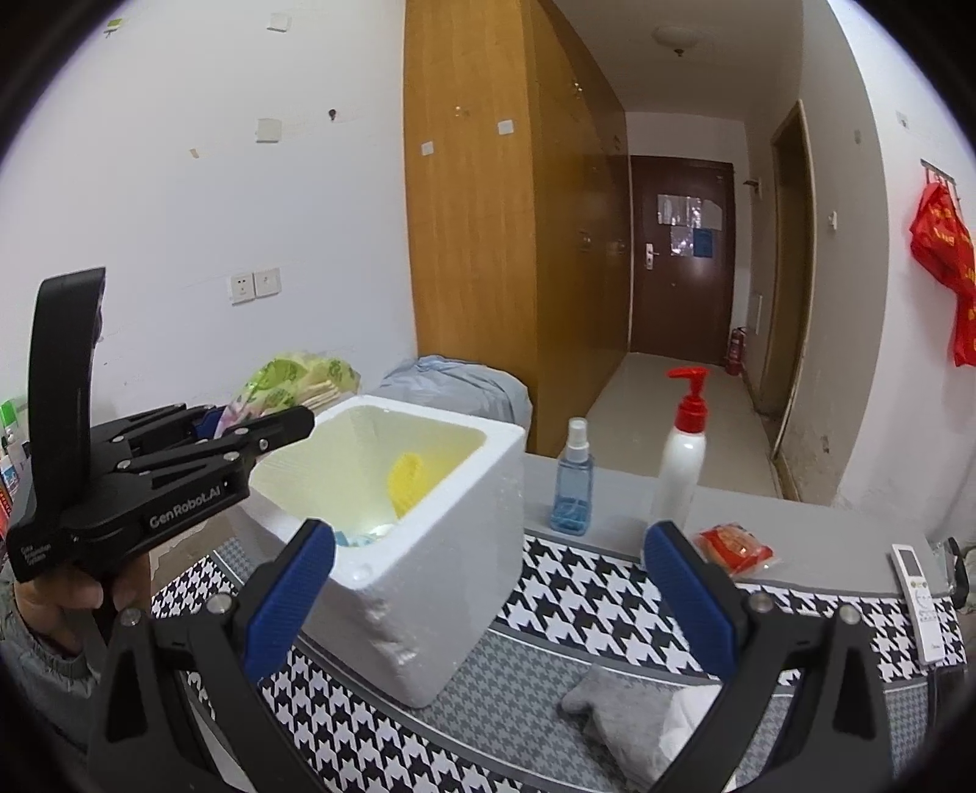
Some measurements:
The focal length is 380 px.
Measured from the camera, the houndstooth cloth at (586, 604) is 11.8 inches away.
Of the red packet at (735, 546) and the box at (427, 580), the camera is farther from the red packet.
The box at (427, 580) and the houndstooth cloth at (586, 604) sit about 7.4 inches from each other.
The width across the blue spray bottle at (572, 482) works out to 1.5 inches.
The grey cloth at (617, 708) and the white pump bottle at (681, 458) are 7.8 inches apart.
